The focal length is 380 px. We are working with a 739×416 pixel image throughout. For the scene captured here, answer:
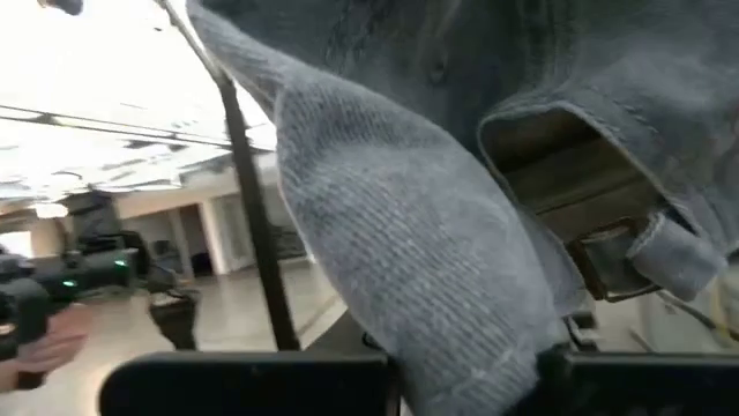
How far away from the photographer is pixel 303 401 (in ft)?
0.116

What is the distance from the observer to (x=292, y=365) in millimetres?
34

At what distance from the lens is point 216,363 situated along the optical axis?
3.4 centimetres

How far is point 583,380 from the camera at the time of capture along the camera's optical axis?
0.036m

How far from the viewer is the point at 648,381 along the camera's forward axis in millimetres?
35

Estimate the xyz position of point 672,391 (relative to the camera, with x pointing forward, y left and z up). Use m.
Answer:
(0.035, -0.029, -0.017)

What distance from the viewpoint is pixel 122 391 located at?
1.40 inches

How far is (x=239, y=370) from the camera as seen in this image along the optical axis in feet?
0.113

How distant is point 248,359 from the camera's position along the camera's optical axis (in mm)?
34

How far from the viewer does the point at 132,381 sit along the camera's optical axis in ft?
0.115
